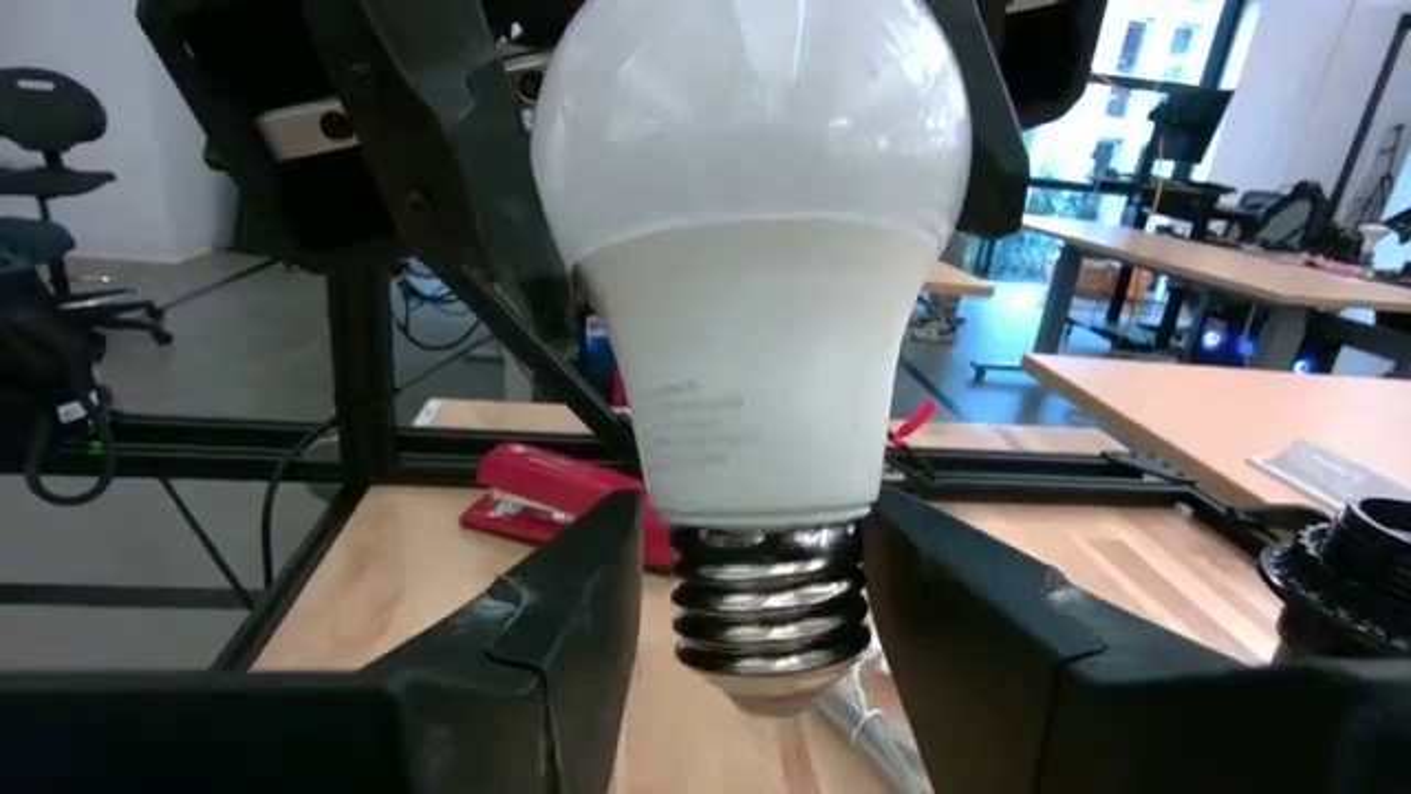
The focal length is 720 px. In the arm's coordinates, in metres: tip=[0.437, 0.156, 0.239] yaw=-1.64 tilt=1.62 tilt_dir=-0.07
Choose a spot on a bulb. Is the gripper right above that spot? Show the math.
Bulb: at (752, 122)
Where the gripper would land: below the image
Error right in the image ~ -0.008 m
Error up in the image ~ -0.016 m, after correcting for the viewing angle (in raw pixels, the point is above the landing spot)
Image right, in the arm's axes = (cos(yaw), sin(yaw)) = (cos(-1.64), sin(-1.64)) = (-0.069, -0.998)
Image up, in the arm's axes = (-sin(yaw), cos(yaw)) = (0.998, -0.069)
Move = error right * image right + error up * image up = -0.008 * (-0.069, -0.998) + (-0.016) * (0.998, -0.069) = (-0.015, 0.009) m
Goal = tip + move = (0.437, 0.156) + (-0.015, 0.009) = (0.422, 0.165) m
Distance to move = sqrt((-0.015)**2 + 0.009**2) = 0.017 m
Lined up (within 0.02 m)? 0.017 < 0.02, so yes
